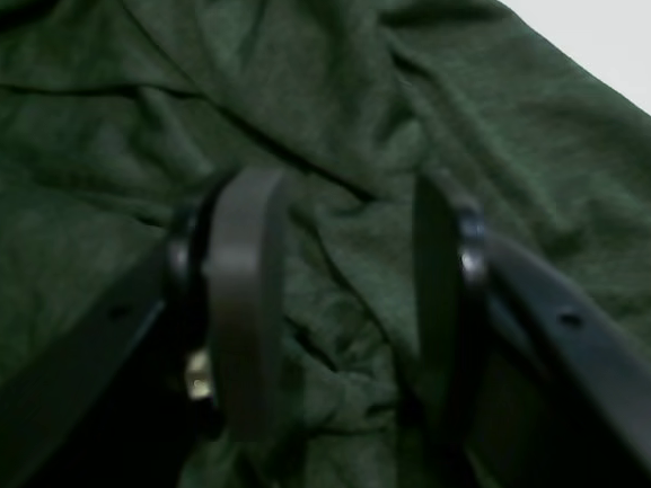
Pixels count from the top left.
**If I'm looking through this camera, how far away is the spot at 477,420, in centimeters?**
9.4

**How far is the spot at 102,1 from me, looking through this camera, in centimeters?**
24.7

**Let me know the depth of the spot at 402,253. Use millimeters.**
194

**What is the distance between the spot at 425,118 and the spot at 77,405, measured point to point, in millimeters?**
165

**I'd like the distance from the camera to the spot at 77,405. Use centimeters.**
6.5

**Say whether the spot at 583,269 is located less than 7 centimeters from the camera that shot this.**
No

